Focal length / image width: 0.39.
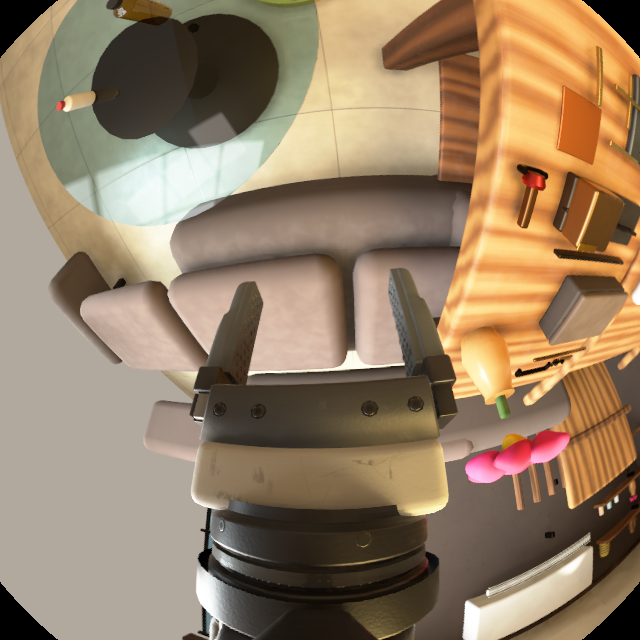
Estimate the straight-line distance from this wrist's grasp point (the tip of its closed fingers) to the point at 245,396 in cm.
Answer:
7.5

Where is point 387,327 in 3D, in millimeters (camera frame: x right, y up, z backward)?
(207, -23, -746)

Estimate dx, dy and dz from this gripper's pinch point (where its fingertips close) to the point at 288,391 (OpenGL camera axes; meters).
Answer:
(-0.011, -0.039, 0.059)

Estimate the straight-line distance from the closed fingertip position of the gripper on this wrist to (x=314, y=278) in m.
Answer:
0.504

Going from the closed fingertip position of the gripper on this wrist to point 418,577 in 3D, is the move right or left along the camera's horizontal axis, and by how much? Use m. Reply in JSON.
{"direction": "right", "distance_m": 0.021}

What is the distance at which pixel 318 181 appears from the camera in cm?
70.8

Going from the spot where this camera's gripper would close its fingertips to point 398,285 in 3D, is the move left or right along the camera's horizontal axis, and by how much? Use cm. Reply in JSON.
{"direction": "right", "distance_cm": 3.5}

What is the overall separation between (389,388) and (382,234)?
64.3 cm

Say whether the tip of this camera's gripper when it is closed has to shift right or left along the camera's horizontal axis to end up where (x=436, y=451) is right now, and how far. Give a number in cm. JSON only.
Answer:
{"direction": "right", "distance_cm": 2.8}

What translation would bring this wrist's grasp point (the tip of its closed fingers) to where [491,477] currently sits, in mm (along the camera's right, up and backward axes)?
(244, -243, -117)

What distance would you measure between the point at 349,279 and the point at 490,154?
1.899 feet

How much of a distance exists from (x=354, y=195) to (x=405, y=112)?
509 mm

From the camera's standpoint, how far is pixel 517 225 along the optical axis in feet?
0.802

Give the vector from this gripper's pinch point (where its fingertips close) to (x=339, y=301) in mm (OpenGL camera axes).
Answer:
(54, 35, -576)

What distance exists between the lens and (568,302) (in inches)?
11.39

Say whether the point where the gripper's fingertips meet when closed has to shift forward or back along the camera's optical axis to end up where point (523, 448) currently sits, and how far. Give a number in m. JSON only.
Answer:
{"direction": "forward", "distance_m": 0.095}

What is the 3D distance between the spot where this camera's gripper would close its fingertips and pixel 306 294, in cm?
52.5

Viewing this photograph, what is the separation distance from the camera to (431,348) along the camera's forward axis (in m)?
0.084

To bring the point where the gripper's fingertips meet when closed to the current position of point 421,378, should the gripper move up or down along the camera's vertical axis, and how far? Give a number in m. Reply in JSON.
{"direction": "down", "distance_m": 0.035}

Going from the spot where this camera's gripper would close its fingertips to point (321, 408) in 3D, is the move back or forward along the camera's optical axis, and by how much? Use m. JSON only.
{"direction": "back", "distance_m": 0.063}
